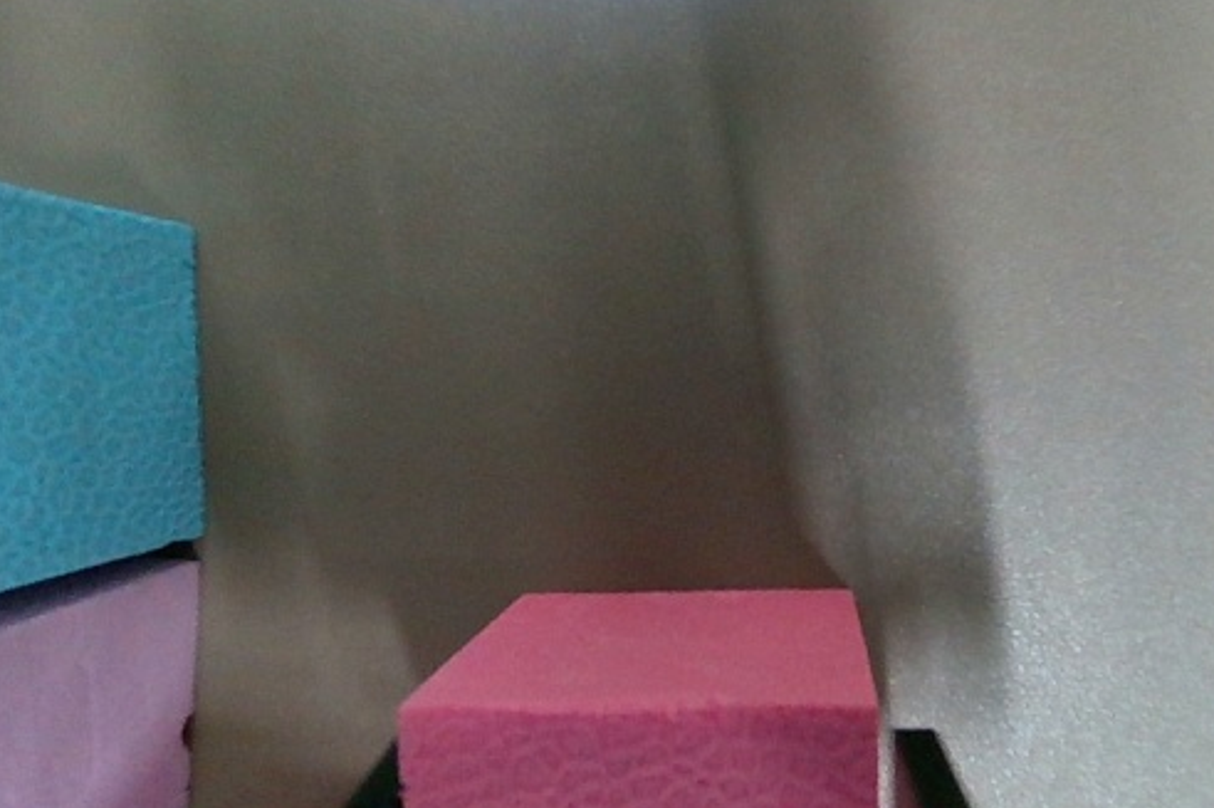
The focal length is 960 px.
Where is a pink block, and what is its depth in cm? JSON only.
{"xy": [641, 772], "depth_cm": 11.3}
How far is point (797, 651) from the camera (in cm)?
13.5
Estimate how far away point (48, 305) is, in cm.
14.6
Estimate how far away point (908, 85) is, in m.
0.17
